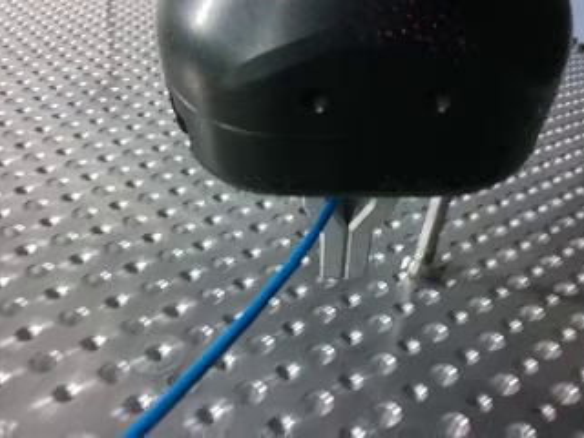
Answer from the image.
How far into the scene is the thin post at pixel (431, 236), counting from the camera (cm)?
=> I'd say 21.6 centimetres.
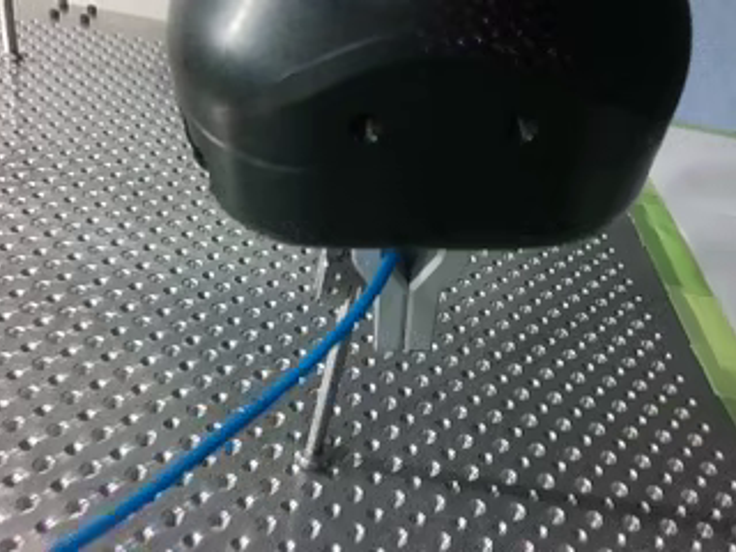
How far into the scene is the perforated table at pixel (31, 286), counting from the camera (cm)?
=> I'd say 39.5 centimetres.
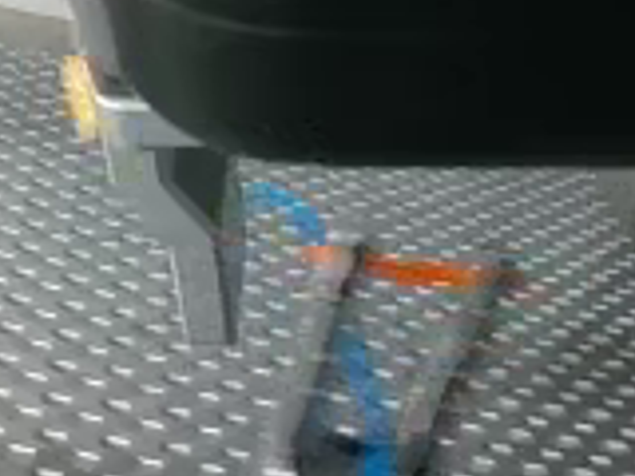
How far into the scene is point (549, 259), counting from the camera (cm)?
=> I'd say 59.6 centimetres.
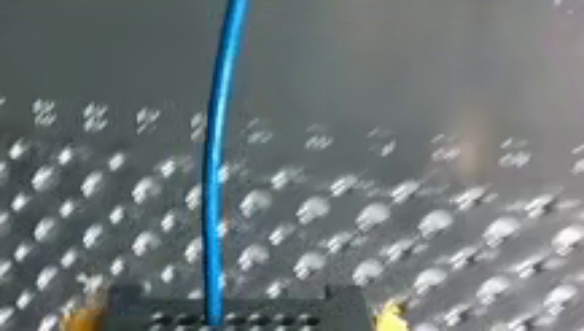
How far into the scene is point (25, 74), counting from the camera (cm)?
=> I'd say 28.4 centimetres.
